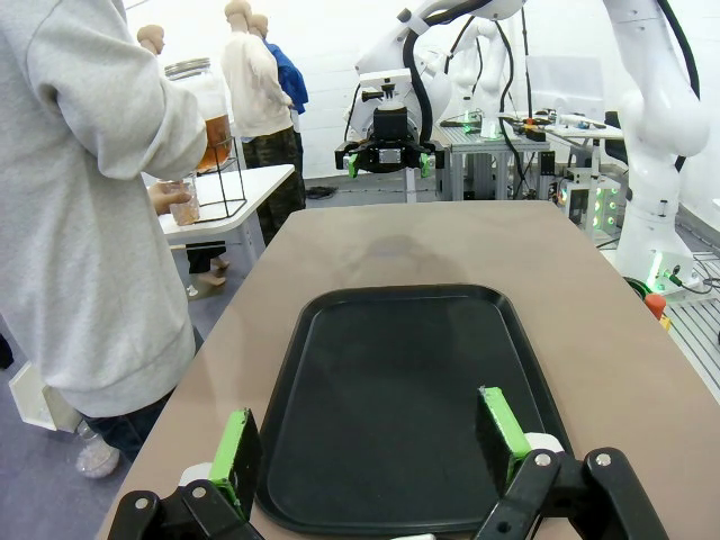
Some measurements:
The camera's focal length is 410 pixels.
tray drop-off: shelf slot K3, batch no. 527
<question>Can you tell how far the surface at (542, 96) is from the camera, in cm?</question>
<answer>219.3 cm</answer>
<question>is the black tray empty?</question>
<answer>Yes, there's nothing on the tray.</answer>
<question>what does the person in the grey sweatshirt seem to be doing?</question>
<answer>They seem to be filling a cup from the drink dispenser.</answer>
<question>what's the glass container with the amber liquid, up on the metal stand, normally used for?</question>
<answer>Holding and dispensing drinks</answer>
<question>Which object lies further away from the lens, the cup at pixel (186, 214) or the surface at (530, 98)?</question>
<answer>The surface at (530, 98)</answer>
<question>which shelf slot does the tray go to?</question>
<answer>Slot K3</answer>
